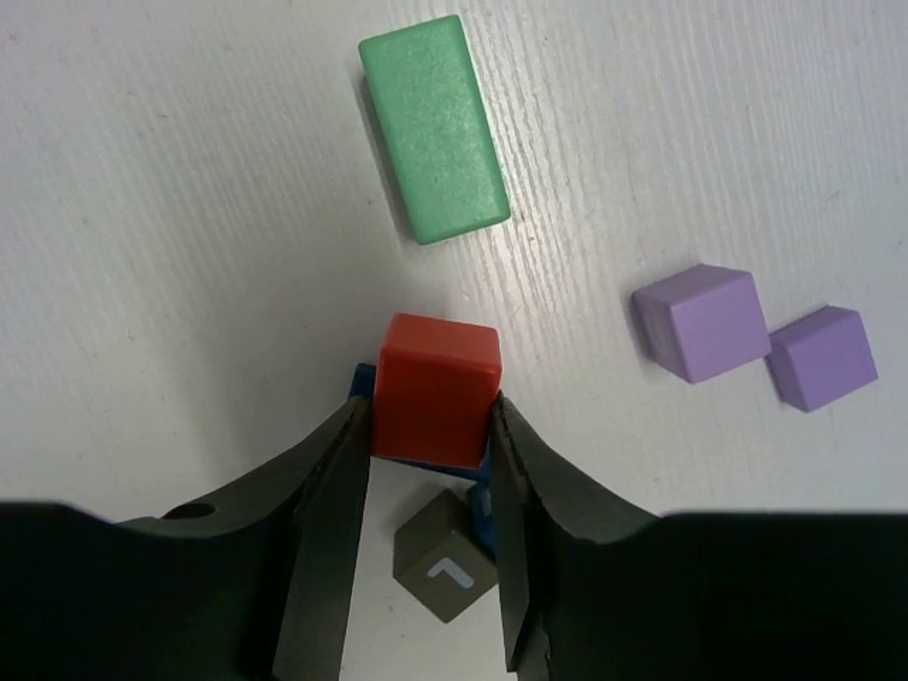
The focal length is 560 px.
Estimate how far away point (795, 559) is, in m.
0.032
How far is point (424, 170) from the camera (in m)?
0.162
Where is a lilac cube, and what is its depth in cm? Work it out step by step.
Position in the image: (704, 325)
Edge pixels: (649, 340), (759, 303)
Apparent size = sqrt((759 - 649)^2 + (340 - 303)^2) = 116 px
Actual size ≈ 3.7 cm
Depth = focal length * actual size / apparent size = 560 * 3.7 / 116 = 17.9 cm
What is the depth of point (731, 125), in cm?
19.4
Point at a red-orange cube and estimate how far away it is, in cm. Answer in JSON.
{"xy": [440, 368], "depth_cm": 13.4}
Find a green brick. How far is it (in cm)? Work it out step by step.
Position in the image: (420, 77)
Edge pixels: (407, 29), (466, 232)
Apparent size = sqrt((466 - 407)^2 + (232 - 29)^2) = 211 px
Actual size ≈ 5.8 cm
Depth = focal length * actual size / apparent size = 560 * 5.8 / 211 = 15.4 cm
